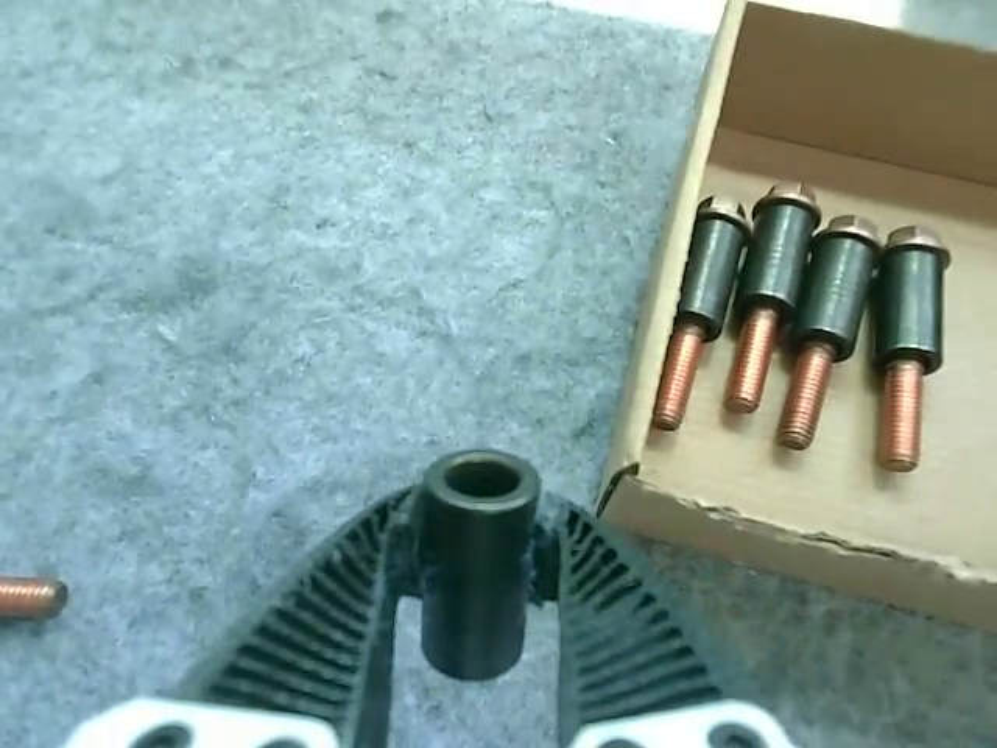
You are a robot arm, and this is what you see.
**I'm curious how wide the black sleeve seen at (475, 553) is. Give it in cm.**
It's about 1.9 cm across.

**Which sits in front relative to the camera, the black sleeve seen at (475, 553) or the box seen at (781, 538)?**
The black sleeve sits closer.

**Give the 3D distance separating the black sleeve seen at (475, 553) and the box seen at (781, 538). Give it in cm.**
Around 6.8 cm.

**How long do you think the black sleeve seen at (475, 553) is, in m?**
0.040 m.

